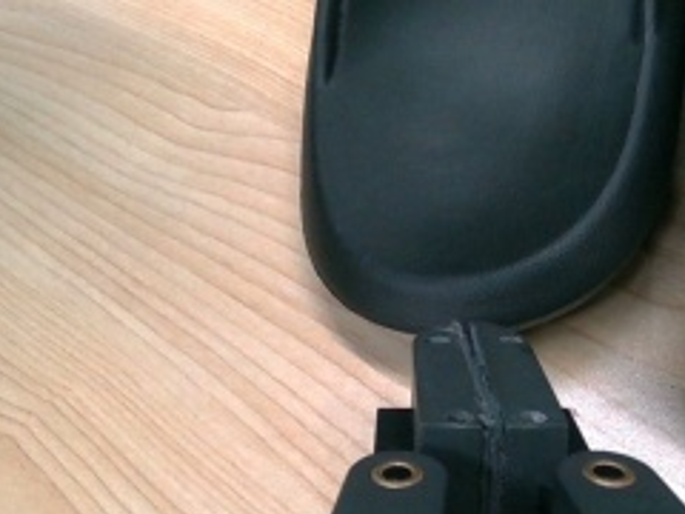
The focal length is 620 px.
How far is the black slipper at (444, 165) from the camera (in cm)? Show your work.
True size ≈ 8.1 cm
Endpoints: (303, 165), (669, 165)
Apparent size = 669 - 303 = 366 px
Depth = focal length × true size / apparent size = 620 × 8.1 / 366 = 13.7 cm
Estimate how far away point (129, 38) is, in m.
0.249
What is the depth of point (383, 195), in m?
0.134
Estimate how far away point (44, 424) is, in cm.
16.3
